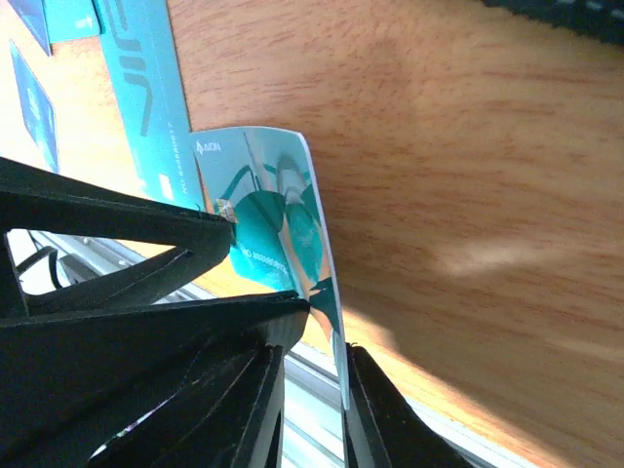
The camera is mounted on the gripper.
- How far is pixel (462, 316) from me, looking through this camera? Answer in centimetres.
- The depth is 8.1 centimetres.
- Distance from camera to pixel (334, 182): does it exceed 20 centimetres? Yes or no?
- No.
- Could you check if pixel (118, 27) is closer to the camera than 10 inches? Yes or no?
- Yes.
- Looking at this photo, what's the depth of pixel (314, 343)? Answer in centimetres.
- 12.6 centimetres from the camera.
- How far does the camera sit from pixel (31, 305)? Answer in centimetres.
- Approximately 11.3 centimetres.
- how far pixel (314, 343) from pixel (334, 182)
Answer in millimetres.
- Best guess: 60 millimetres.
